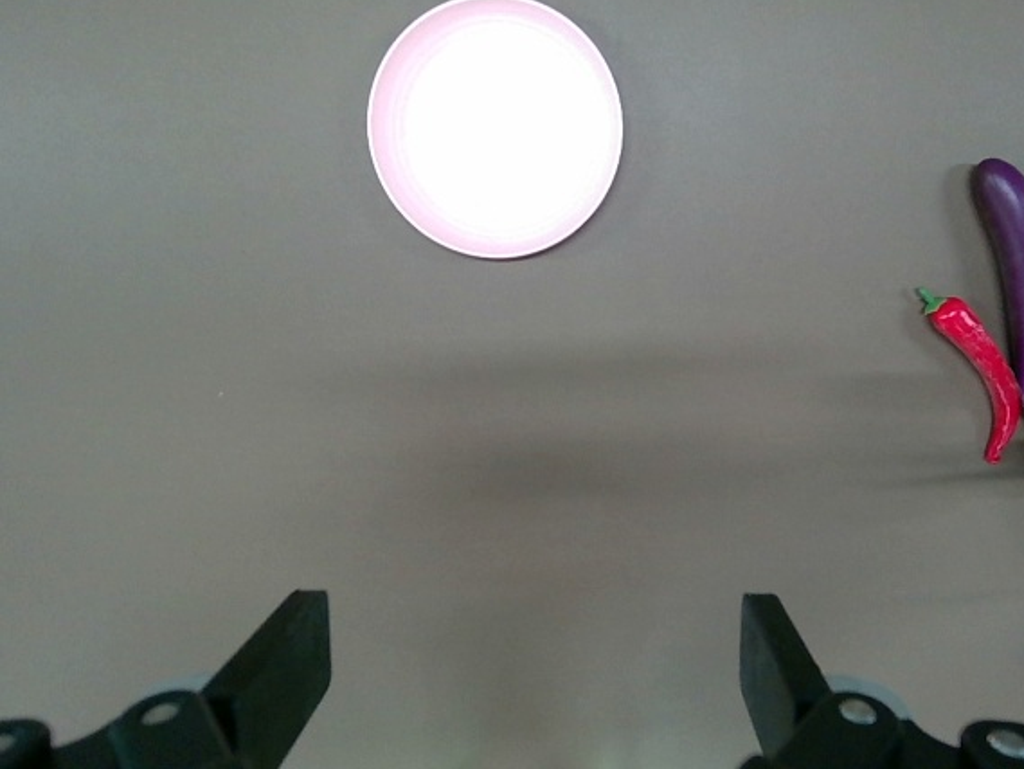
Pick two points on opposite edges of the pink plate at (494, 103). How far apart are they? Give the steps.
True span ≈ 19.7 cm
Edge pixels: (368, 126), (621, 126)
Apparent span = 621 - 368 = 253 px
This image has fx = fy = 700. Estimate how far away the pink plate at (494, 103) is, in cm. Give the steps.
Distance from the camera = focal length · true span / apparent span = 700 · 19.7 / 253 = 54.5 cm
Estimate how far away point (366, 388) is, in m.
0.601
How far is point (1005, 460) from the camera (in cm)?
61.7
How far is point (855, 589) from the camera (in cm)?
63.9
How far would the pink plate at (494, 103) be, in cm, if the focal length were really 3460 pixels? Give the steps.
Distance from the camera = focal length · true span / apparent span = 3460 · 19.7 / 253 = 269.4 cm
